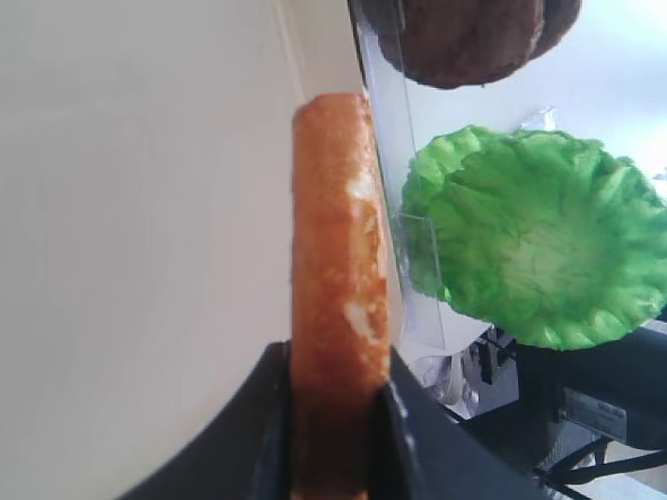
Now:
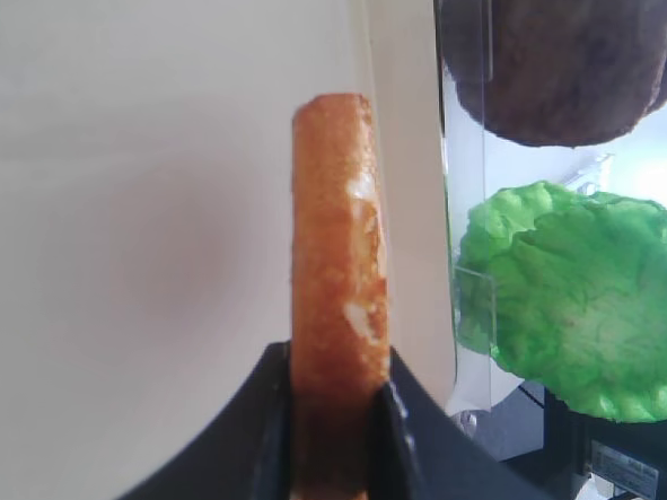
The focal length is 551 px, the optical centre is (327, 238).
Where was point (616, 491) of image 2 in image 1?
[593, 437]
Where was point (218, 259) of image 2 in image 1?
[157, 205]
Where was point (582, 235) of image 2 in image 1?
[505, 171]
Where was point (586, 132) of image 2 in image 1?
[487, 68]
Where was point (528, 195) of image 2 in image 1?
[459, 140]
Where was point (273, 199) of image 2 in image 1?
[206, 149]
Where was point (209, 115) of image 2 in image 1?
[134, 71]
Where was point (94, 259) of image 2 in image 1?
[36, 204]
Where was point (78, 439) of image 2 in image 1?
[37, 371]
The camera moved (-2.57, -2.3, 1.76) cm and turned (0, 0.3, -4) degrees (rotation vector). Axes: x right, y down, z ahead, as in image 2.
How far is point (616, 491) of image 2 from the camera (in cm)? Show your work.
In image 1: (593, 437)
Lens distortion: small
With the camera's turn undone = (593, 437) rotated by (0, -0.3, 4) degrees = (575, 454)
Parallax in x = 575 - 616 = -41 px
Pixels from centre = 575 - 327 = 248 px
Depth = (focal length * move right - pixels from centre * move ahead) / parallax = (551 * (-2.57) - 248 * 1.76) / (-41) = (-1416.07 - 436.48) / (-41) = -1852.55 / (-41) = 45.2 cm
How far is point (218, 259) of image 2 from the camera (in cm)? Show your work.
In image 1: (157, 205)
Lens distortion: small
With the camera's turn undone = (157, 205) rotated by (0, -0.3, 4) degrees = (157, 193)
Parallax in y = 193 - 259 = -66 px
Pixels from centre = 193 - 238 = -45 px
Depth = (focal length * move down - pixels from centre * move ahead) / parallax = (551 * (-2.3) - (-45) * 1.76) / (-66) = (-1267.3 - (-79.2)) / (-66) = -1188.1 / (-66) = 18.0 cm
